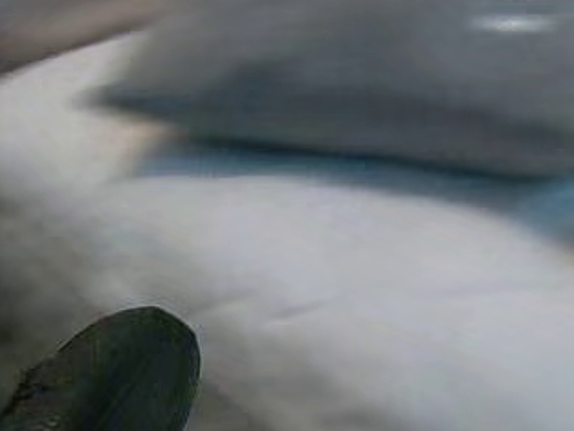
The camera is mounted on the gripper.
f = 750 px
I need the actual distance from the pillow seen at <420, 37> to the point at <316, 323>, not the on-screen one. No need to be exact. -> 20 cm
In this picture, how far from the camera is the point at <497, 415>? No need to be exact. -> 40 cm
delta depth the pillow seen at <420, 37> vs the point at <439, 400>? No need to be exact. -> 7 cm
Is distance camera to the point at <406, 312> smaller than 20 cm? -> Nope
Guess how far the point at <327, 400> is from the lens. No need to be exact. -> 47 cm
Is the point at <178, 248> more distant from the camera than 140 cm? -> Nope
